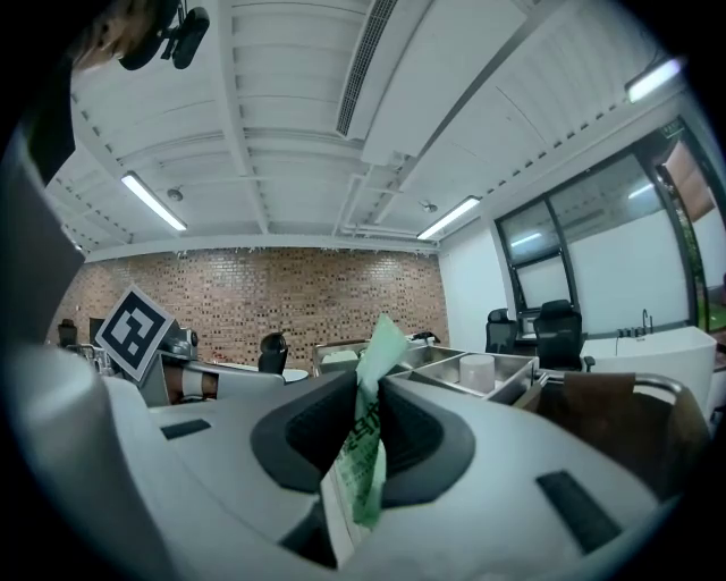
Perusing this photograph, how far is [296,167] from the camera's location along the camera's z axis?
1575mm

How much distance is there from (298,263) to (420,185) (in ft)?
7.047

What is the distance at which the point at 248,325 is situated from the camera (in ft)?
7.613

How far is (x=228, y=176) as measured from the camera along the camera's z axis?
4.757 feet

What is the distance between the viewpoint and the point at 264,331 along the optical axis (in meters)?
2.363

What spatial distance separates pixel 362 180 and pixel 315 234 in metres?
1.721

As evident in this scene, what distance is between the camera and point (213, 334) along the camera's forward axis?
7.005ft

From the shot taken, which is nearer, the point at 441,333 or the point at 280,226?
the point at 280,226

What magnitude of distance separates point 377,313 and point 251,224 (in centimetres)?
260.4

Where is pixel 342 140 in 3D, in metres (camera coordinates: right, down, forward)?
(-0.206, -1.411, 1.317)

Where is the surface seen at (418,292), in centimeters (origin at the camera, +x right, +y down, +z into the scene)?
(102.3, 8.0, 311.7)

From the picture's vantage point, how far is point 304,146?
133.9 cm

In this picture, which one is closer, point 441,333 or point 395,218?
point 395,218

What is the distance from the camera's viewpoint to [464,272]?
2771 mm

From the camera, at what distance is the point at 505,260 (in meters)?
2.155

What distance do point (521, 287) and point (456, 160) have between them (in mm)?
2031

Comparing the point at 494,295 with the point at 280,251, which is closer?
the point at 494,295
